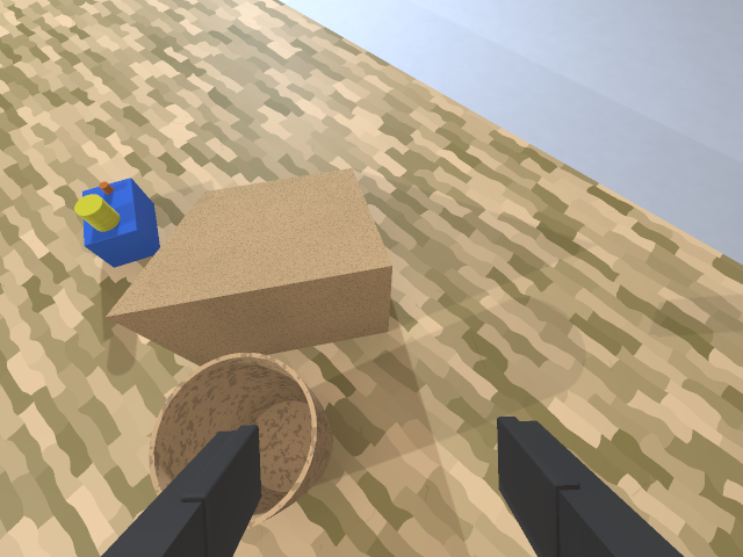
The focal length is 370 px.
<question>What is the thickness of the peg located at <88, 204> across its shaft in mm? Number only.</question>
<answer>21</answer>
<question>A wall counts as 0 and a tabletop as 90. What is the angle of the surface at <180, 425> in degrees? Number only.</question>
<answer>1</answer>
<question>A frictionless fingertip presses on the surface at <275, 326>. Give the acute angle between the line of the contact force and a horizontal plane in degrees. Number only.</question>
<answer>0</answer>
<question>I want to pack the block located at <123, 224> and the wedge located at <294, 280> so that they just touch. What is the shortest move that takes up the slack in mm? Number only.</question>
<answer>38</answer>
